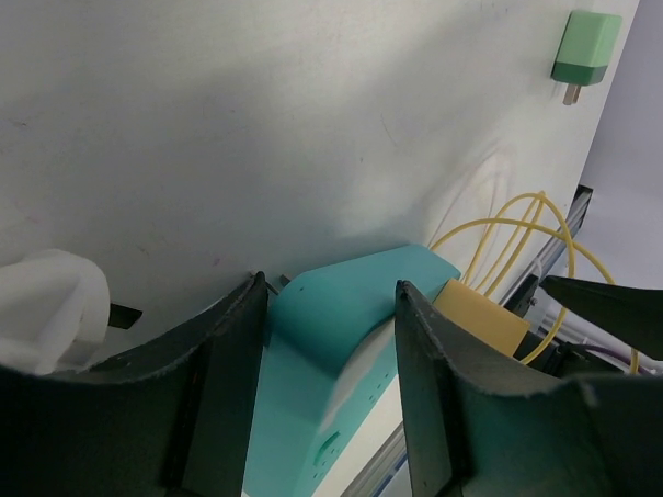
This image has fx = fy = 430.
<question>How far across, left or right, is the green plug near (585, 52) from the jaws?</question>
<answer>6.4 inches to the right.</answer>
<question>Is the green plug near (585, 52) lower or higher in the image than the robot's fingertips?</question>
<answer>Higher.</answer>
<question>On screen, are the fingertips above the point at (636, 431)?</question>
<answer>Yes.</answer>
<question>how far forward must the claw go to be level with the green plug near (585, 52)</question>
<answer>7.8 inches.</answer>
